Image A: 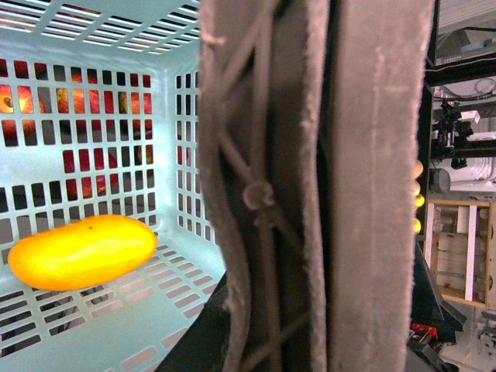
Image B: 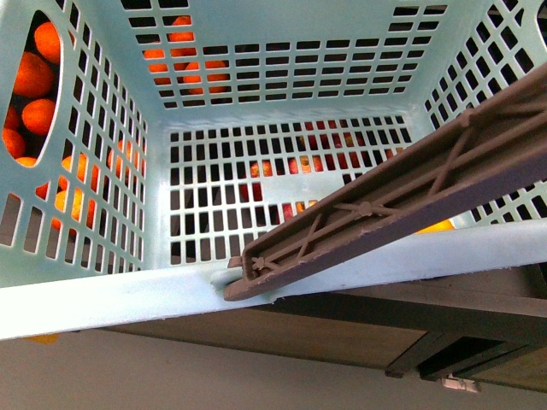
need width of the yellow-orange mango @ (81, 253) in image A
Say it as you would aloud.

Fifty-seven millimetres.

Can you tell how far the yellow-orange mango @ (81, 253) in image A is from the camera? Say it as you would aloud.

Two hundred fifty-one millimetres.

